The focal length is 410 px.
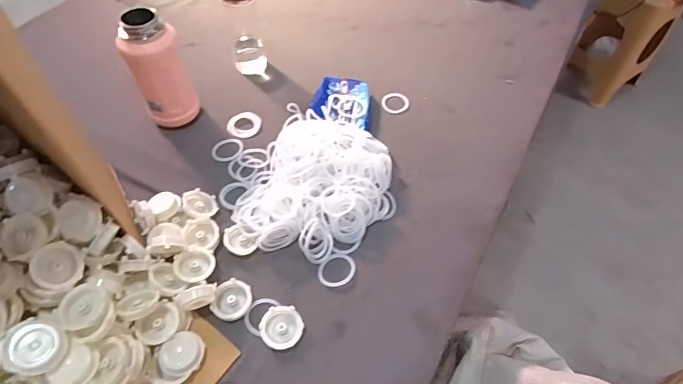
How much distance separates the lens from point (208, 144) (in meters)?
0.806

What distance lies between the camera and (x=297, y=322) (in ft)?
1.922

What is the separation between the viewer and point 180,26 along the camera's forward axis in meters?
1.063

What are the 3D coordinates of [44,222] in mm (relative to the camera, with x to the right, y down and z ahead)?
(-387, 40, 528)

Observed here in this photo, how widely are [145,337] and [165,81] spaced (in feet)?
1.495

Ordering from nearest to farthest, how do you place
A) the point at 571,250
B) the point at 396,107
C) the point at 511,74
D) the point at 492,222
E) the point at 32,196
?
the point at 32,196, the point at 492,222, the point at 396,107, the point at 511,74, the point at 571,250

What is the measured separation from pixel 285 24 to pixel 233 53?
199mm

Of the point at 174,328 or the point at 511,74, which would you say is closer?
the point at 174,328

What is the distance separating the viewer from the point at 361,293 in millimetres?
625

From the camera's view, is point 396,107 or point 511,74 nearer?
point 396,107

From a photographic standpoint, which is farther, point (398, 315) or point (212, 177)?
point (212, 177)

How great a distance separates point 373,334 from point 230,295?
0.715ft

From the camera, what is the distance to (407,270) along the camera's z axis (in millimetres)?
647

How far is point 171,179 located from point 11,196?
0.831ft

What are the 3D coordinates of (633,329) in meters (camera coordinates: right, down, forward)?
(0.968, 0.456, 1.377)

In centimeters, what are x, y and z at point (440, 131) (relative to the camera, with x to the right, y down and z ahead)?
(20.1, -12.3, 83.5)

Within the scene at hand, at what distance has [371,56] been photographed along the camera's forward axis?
1.018m

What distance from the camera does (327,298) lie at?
62.1 cm

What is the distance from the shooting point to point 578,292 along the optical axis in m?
1.500

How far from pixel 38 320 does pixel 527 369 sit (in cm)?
69.0

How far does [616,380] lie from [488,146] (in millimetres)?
993

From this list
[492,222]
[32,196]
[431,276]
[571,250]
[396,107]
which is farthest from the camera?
[571,250]

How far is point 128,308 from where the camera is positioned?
54.5 cm
